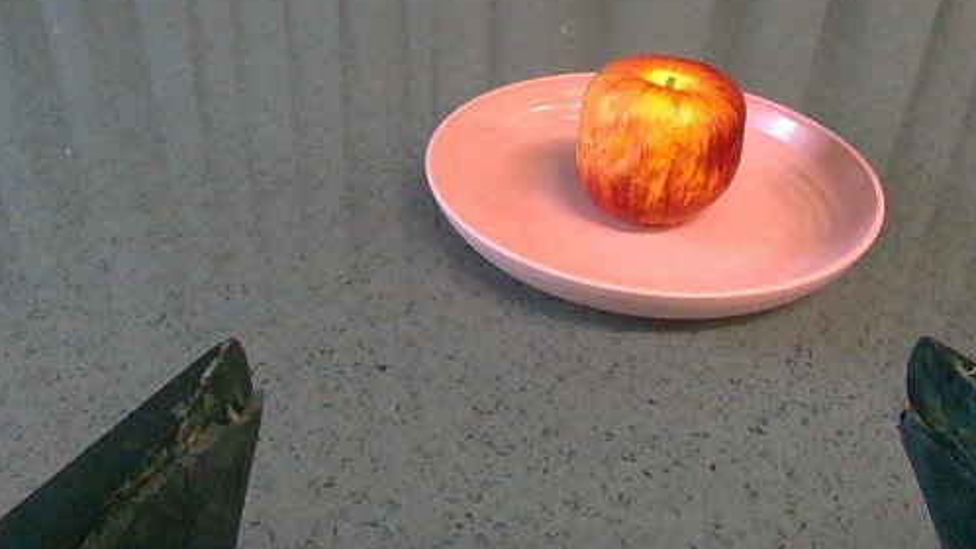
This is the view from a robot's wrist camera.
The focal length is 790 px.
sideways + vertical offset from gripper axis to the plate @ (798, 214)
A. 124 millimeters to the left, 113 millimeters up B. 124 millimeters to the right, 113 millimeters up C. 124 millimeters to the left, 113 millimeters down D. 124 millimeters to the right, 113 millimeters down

D

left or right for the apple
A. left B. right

B

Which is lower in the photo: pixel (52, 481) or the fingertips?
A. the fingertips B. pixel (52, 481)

B

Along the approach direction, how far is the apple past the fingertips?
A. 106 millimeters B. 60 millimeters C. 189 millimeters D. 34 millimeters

C

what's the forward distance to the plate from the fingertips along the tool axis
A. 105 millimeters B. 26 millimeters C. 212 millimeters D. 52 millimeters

C

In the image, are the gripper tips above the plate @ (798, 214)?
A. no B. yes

A

